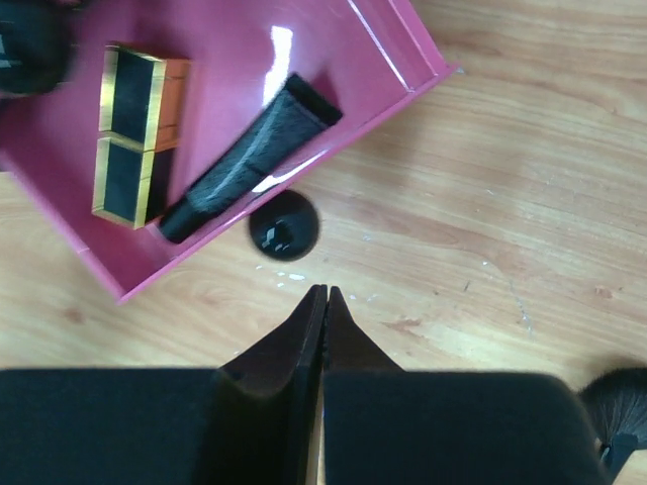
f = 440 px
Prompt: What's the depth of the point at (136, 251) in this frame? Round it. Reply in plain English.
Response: 21 cm.

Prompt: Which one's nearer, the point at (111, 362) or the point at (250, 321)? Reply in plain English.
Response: The point at (250, 321) sits closer.

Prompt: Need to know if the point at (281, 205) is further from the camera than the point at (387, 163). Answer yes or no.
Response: No.

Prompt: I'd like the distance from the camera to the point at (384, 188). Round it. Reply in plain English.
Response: Around 25 cm.

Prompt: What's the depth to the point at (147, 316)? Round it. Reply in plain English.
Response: About 33 cm from the camera.

